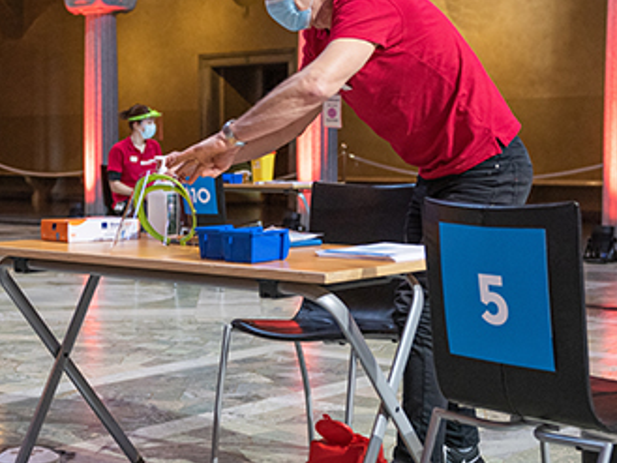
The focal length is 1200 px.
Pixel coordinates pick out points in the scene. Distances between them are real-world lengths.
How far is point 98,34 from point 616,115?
5.96 m

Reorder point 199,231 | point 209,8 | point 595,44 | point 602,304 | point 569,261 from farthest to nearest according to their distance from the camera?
point 209,8 > point 595,44 > point 602,304 > point 199,231 > point 569,261

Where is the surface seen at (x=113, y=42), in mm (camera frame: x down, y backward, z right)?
(-2084, -13062, -2138)

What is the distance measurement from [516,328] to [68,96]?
1646 cm

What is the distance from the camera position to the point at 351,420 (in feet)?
12.5

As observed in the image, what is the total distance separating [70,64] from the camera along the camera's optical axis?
18.0 m

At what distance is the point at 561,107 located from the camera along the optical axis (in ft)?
45.1

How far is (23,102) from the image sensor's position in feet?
61.3

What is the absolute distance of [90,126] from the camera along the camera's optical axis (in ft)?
42.7

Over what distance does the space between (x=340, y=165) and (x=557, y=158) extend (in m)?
2.89

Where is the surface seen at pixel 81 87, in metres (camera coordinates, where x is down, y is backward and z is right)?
(-2.18, -17.90, -3.42)

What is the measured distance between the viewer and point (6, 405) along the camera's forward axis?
166 inches

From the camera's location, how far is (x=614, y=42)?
30.6 ft

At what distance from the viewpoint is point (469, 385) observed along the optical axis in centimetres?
242

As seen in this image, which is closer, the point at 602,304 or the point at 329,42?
the point at 329,42

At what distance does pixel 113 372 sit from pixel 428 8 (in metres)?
2.39

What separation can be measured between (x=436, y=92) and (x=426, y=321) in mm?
596

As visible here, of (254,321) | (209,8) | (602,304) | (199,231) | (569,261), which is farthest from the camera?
(209,8)

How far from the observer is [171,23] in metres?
17.2

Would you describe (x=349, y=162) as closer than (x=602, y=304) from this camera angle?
No

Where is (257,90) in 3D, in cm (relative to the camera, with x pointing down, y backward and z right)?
(-194, -1664, -70)

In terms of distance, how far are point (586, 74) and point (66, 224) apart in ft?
36.7

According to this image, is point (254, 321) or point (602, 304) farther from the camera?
point (602, 304)
